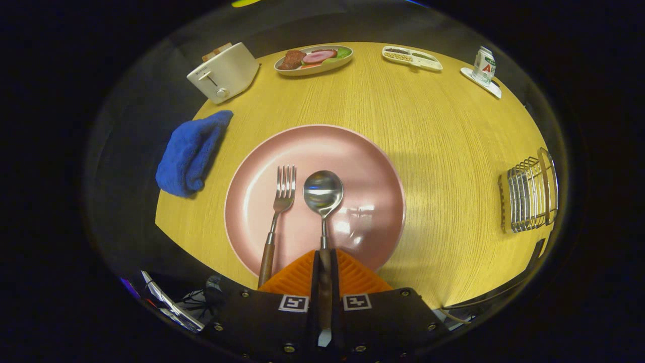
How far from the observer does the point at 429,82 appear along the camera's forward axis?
0.217 metres

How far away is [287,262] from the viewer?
15.2cm

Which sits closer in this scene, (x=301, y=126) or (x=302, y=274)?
(x=302, y=274)

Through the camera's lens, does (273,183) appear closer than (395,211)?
No

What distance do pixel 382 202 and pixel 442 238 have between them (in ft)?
0.261

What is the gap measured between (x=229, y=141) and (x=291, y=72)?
205mm

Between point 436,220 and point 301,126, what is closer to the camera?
point 436,220

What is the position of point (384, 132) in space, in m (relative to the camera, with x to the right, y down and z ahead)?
(0.072, -0.080, 0.186)

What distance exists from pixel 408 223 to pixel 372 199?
47 mm

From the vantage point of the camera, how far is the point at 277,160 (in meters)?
0.187

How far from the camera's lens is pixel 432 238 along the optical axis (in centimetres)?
13.4

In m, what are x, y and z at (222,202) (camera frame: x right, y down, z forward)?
(-0.144, 0.024, 0.196)

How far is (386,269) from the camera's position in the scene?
0.438ft

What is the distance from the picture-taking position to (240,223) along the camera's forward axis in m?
0.168

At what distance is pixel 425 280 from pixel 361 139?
179 millimetres

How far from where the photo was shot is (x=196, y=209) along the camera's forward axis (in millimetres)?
204

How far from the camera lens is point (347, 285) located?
3.37 inches

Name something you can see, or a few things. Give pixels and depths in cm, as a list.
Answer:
- wooden table [453, 131]: 16.9 cm
